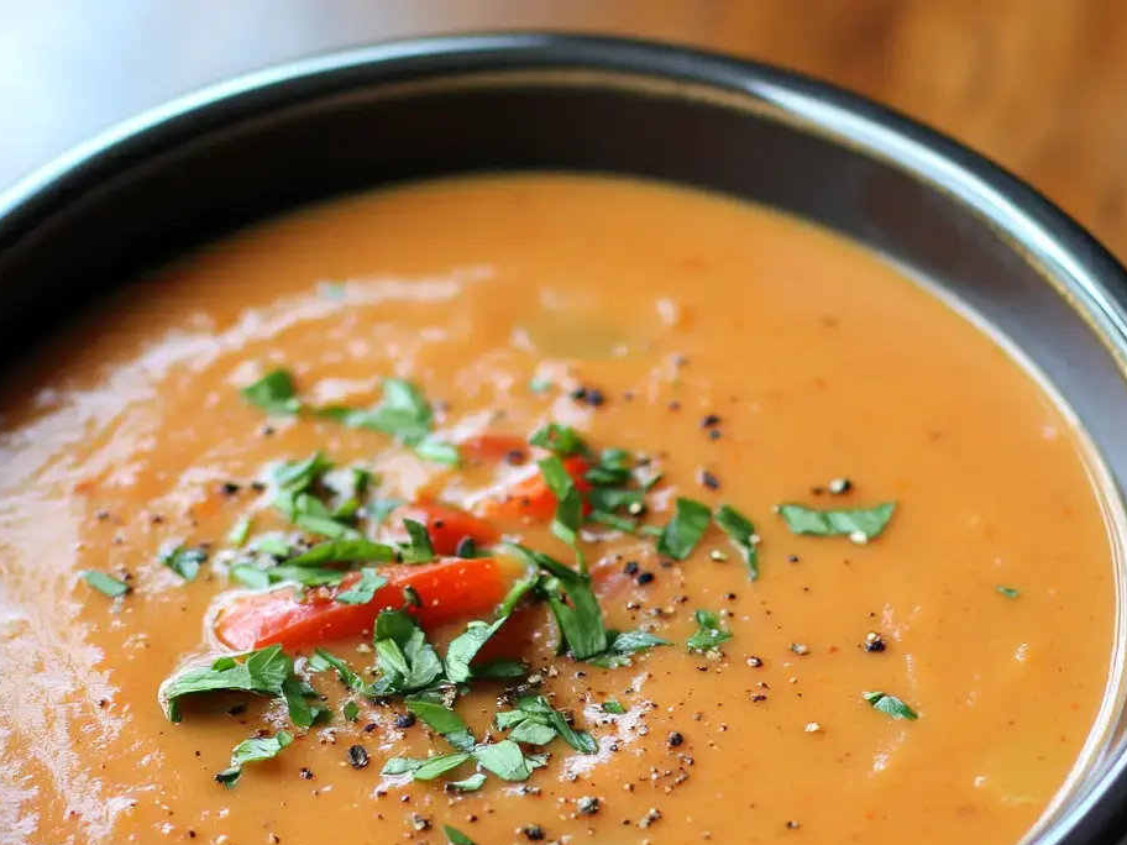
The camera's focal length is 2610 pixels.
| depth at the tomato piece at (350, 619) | 0.26 metres |
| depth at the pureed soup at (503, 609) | 0.26 metres |
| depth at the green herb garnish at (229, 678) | 0.26 metres |
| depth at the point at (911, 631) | 0.27 metres |
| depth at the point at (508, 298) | 0.31 metres |
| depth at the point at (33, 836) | 0.25 metres |
